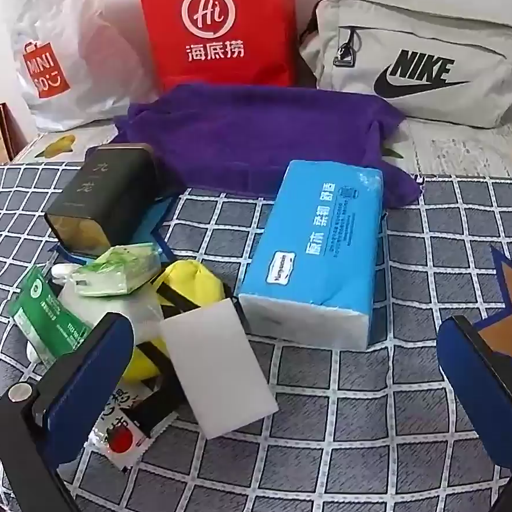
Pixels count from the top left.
Looking at this photo, what's the depth of the grey Nike pouch? Report lengths in cm. Round it.
45

Does the blue tissue pack fit in 6 cm of space side to side? True or false?
False.

How far into the scene is the purple towel located at [234, 139], counting from the camera? Report lengths in cm. Round it.
47

